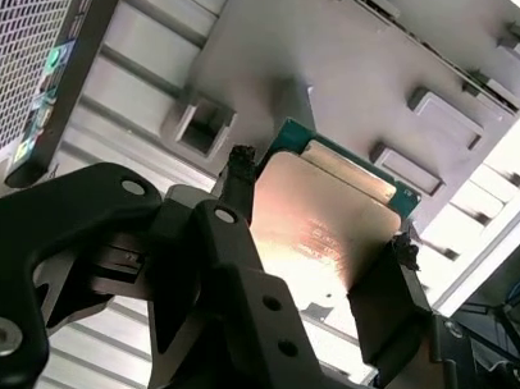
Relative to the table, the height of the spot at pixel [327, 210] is 10 inches.
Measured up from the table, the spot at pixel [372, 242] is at 10 inches.
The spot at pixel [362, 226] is 10 inches above the table.
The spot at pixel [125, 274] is 11 inches above the table.
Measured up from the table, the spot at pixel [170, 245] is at 11 inches.
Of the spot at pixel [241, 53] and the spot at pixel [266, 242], the spot at pixel [241, 53] is lower.
